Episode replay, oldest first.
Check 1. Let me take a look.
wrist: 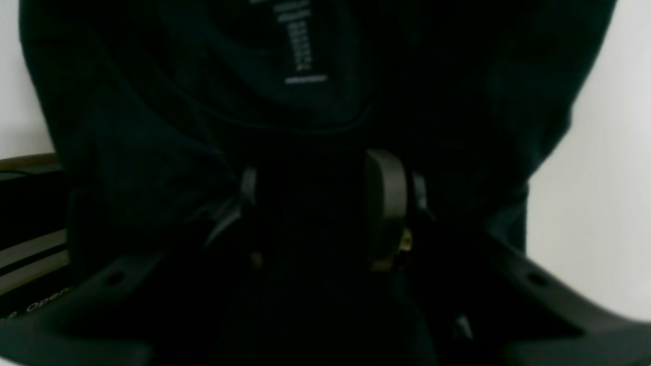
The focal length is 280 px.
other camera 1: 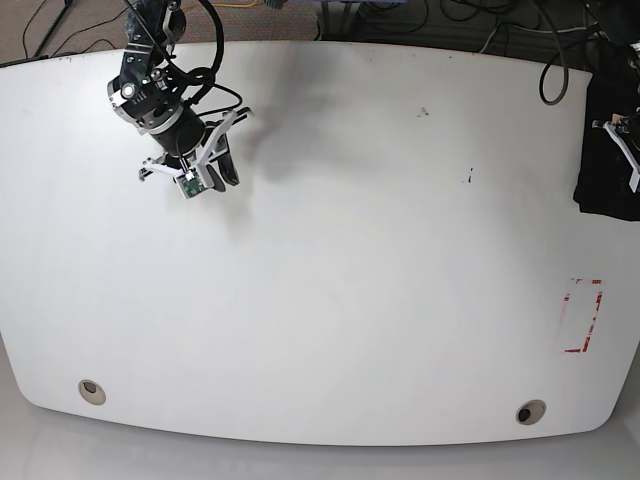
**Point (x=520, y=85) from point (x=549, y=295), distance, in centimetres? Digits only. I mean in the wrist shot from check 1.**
8.8

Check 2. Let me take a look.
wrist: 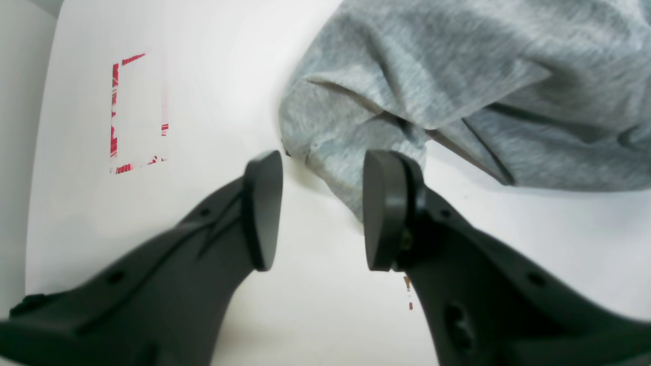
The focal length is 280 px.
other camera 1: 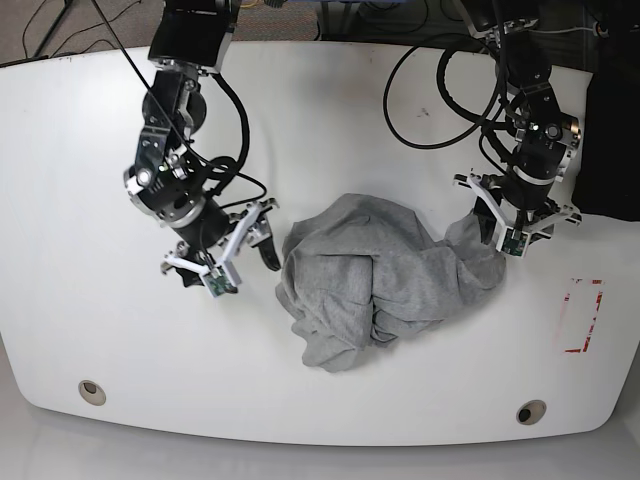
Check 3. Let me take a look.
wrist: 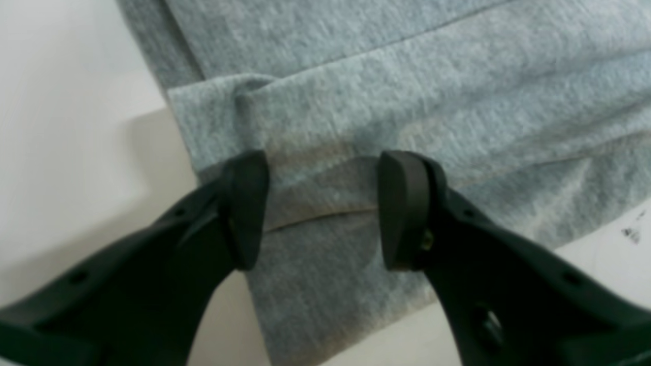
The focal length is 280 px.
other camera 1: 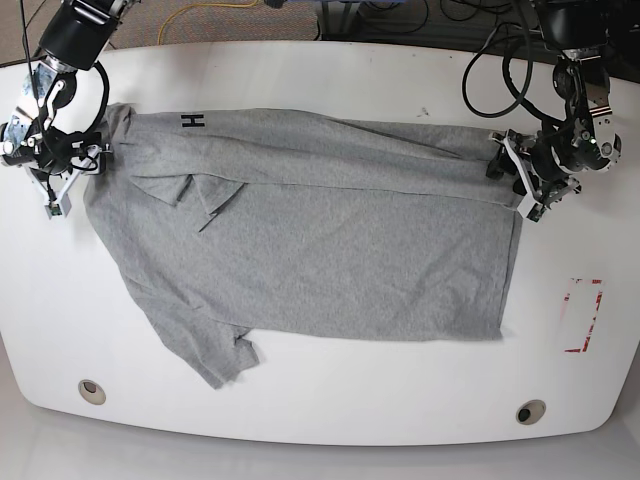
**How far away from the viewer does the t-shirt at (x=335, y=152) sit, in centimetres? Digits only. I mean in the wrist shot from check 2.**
22.1

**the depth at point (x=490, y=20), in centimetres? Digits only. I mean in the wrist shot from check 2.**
15.0

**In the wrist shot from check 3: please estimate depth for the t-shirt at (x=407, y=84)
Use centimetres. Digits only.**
11.1

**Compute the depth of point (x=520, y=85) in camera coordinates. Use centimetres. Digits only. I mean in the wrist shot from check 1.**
10.9

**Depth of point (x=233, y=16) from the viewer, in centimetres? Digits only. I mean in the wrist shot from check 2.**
32.2

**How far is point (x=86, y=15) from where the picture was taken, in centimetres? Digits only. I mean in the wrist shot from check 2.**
43.6

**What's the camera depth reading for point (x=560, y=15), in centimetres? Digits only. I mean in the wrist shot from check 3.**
12.7

